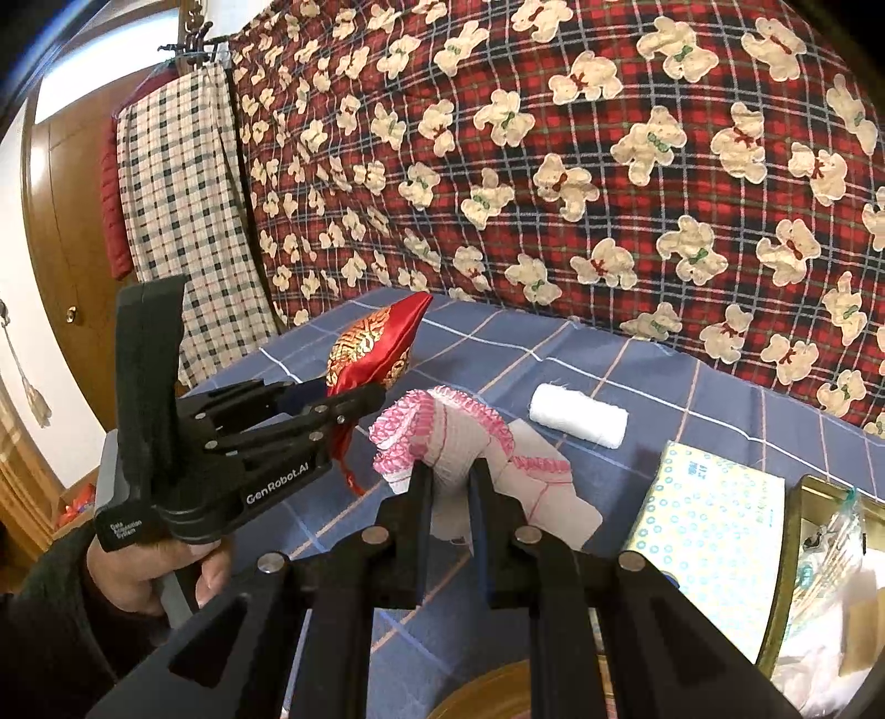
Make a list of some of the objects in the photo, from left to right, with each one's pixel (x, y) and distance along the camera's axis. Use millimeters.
checkered cloth: [498, 357]; 363 mm
white thread spool: [573, 412]; 248 mm

